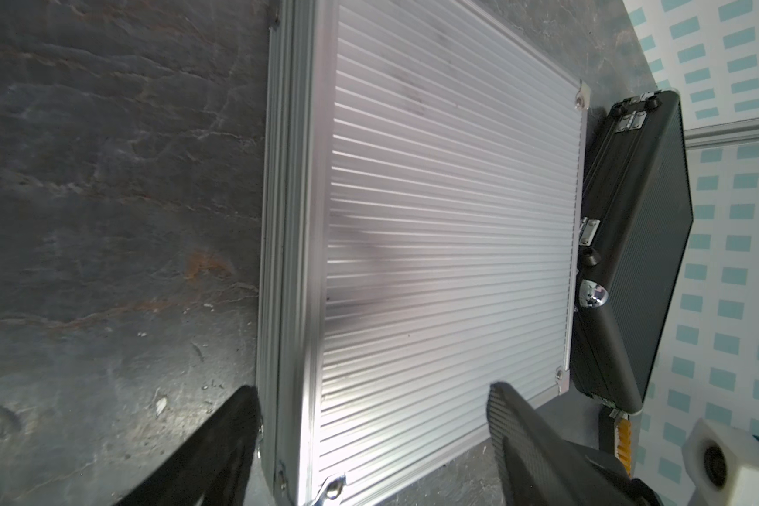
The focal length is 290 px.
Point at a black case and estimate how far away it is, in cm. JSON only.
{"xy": [637, 254], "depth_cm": 27.4}
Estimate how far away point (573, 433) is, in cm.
37.7
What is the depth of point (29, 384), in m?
0.104
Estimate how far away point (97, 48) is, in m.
0.110
